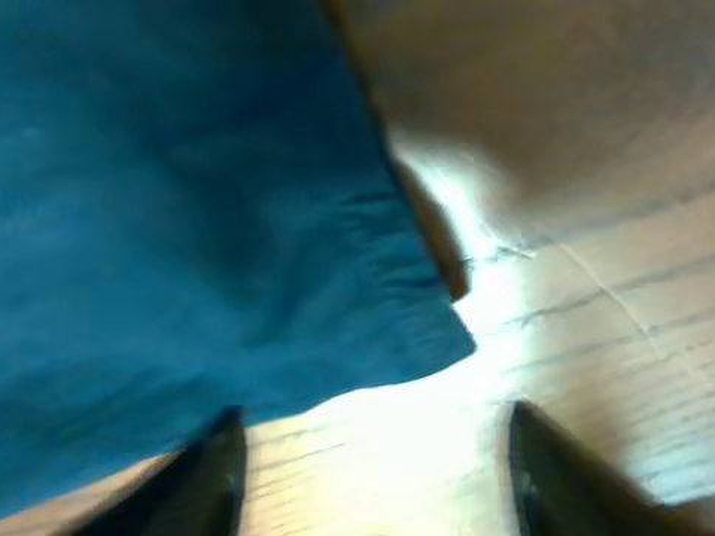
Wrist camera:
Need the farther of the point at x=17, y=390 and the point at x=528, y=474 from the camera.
The more distant is the point at x=17, y=390.
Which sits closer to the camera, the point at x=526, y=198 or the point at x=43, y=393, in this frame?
The point at x=526, y=198, I think.
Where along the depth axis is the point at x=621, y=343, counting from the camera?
5 inches, roughly.
